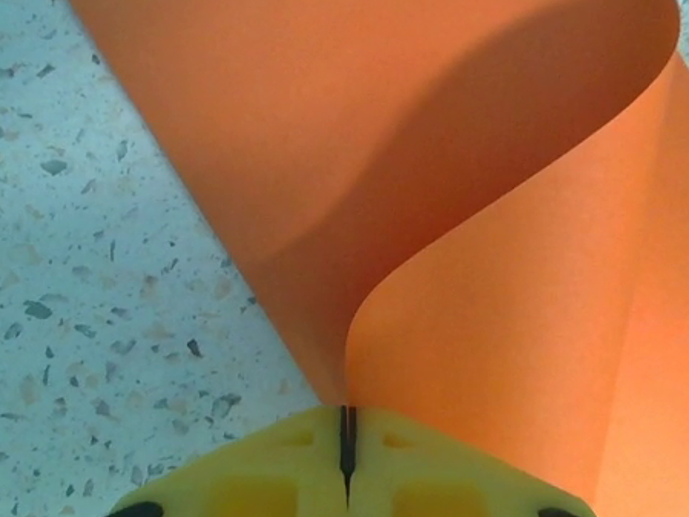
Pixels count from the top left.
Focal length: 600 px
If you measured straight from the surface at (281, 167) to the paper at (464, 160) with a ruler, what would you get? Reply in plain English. Going straight from the surface at (281, 167) to the paper at (464, 160) covers 34 mm.
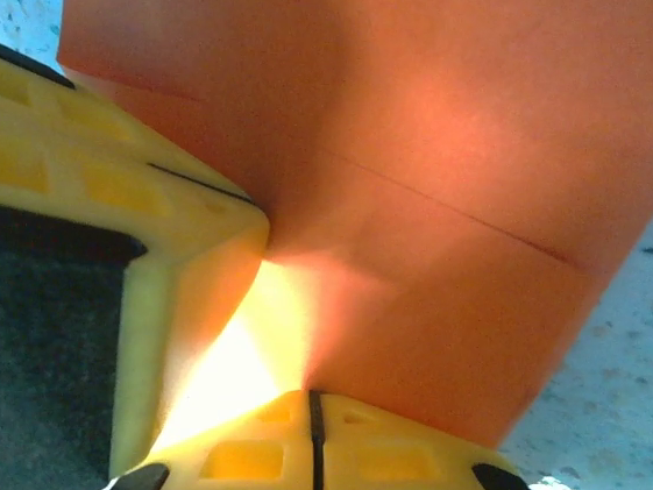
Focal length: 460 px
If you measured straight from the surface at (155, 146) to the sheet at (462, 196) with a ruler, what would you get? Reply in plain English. Going straight from the surface at (155, 146) to the sheet at (462, 196) covers 45 mm.
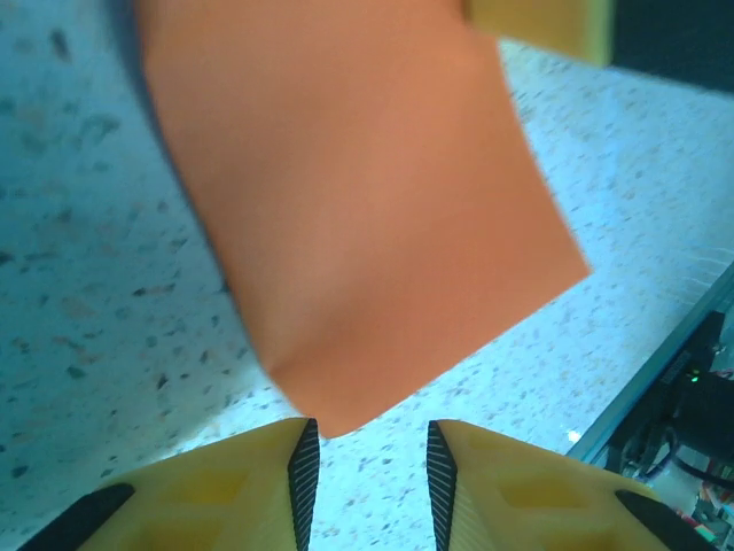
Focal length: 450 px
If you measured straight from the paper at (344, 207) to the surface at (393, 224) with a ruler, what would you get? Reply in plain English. Going straight from the paper at (344, 207) to the surface at (393, 224) covers 17 mm.
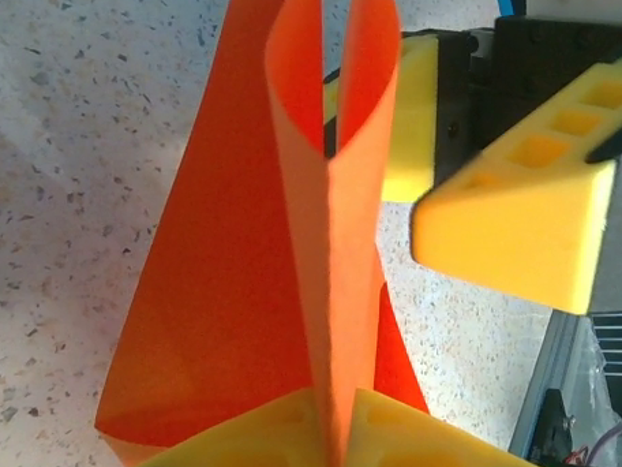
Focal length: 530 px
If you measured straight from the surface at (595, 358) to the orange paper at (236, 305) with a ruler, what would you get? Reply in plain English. Going straight from the surface at (595, 358) to the orange paper at (236, 305) covers 674 mm.
